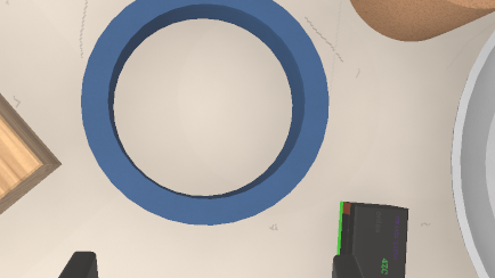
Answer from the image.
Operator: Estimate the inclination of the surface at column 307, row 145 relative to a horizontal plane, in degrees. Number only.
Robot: 0
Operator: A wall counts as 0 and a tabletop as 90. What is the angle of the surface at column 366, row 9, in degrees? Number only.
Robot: 2
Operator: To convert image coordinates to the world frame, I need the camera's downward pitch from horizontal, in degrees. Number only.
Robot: 82
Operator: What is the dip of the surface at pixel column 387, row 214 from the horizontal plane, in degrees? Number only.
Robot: 2
